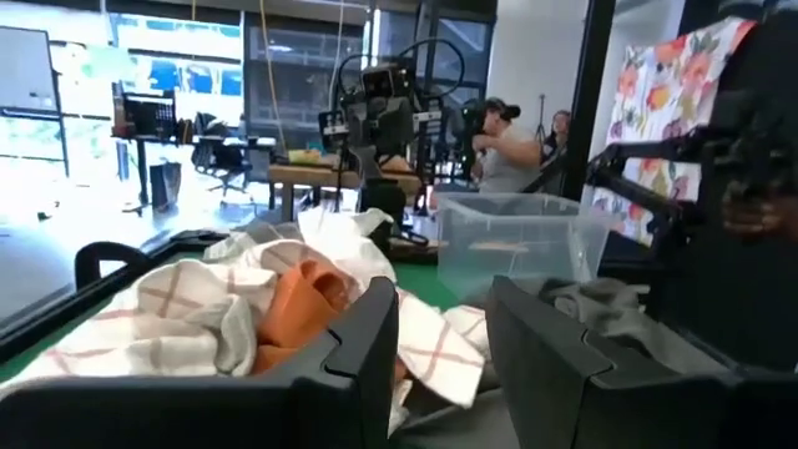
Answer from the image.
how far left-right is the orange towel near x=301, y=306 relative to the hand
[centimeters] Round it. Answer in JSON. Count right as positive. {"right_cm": -10}
